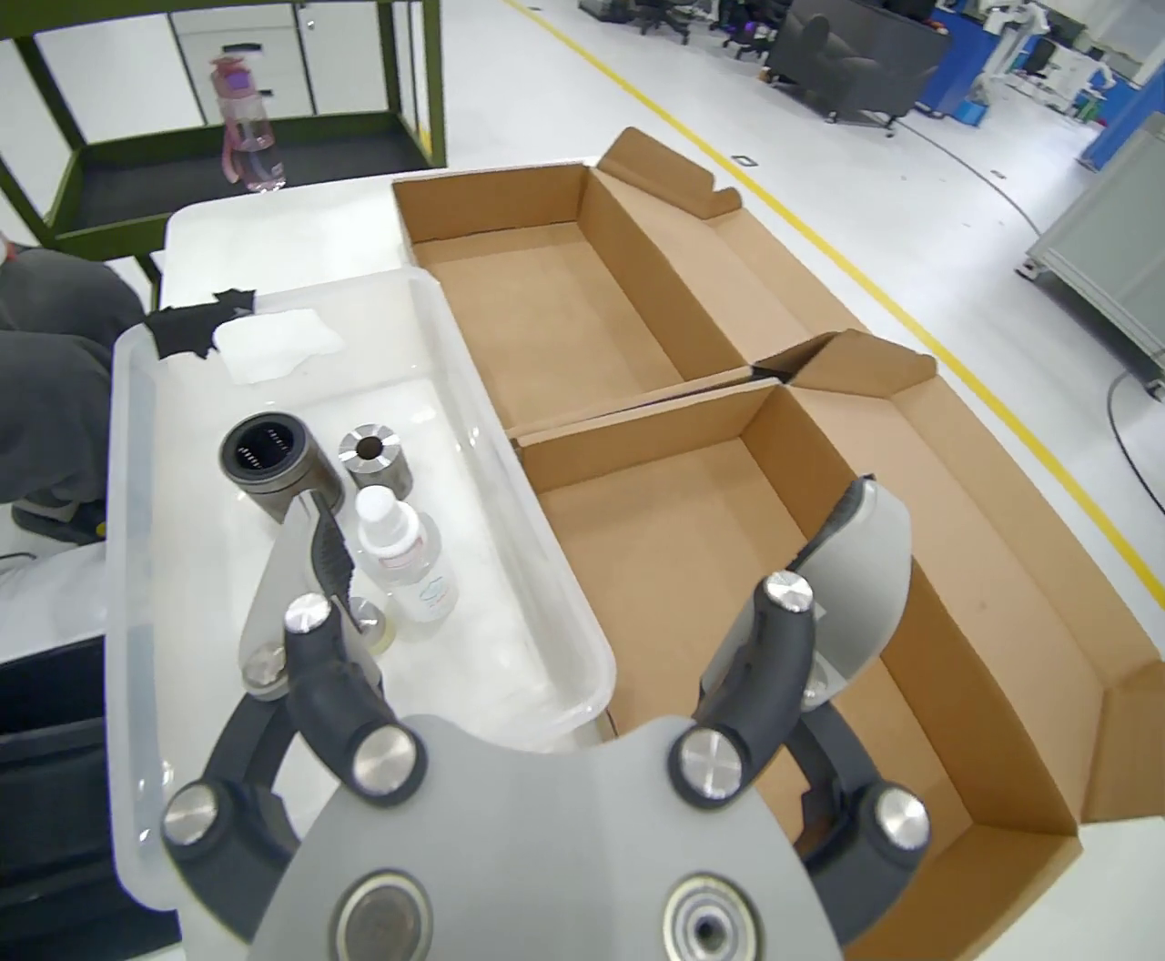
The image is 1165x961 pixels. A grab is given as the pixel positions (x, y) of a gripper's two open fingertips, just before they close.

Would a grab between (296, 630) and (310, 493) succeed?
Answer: No

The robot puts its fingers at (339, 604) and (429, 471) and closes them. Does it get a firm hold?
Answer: Yes

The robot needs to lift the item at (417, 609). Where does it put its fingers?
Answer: [[326, 544], [462, 536]]

